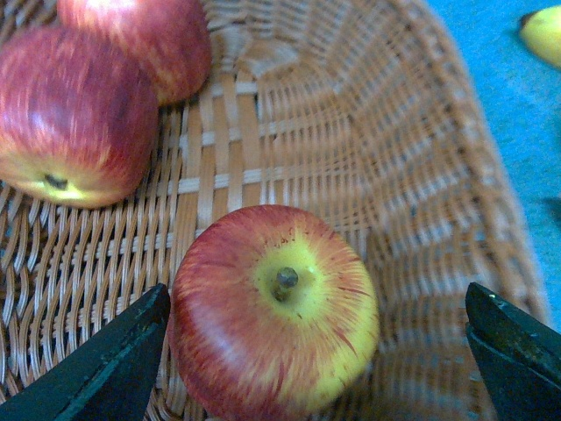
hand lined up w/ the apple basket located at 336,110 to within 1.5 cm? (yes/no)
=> no
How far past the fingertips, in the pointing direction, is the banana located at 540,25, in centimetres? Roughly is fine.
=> 22 cm
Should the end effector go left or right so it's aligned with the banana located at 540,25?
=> right
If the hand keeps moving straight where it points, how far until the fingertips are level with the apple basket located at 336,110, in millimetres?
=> 144 mm
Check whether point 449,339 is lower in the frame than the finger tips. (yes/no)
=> yes
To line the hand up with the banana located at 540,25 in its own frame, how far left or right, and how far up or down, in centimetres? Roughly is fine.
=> right: 19 cm, up: 6 cm
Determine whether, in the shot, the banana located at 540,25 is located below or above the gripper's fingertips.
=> above
